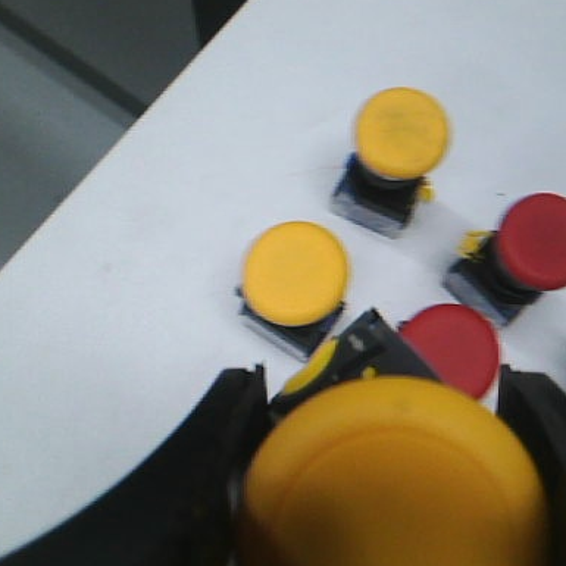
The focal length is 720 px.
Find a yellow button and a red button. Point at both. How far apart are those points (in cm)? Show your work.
Yellow button: at (296, 271), depth: about 25.3 cm
Red button: at (544, 235), depth: about 26.8 cm
Offset in the image plane: about 9.1 cm
Depth offset = 26.8 - 25.3 = 1.5 cm
Total distance = sqrt(offset in the image plane^2 + depth offset^2) = sqrt(9.1^2 + 1.5^2) = 9.2 cm
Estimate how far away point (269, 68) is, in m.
0.36
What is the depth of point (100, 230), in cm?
32.5
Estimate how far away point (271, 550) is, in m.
0.09
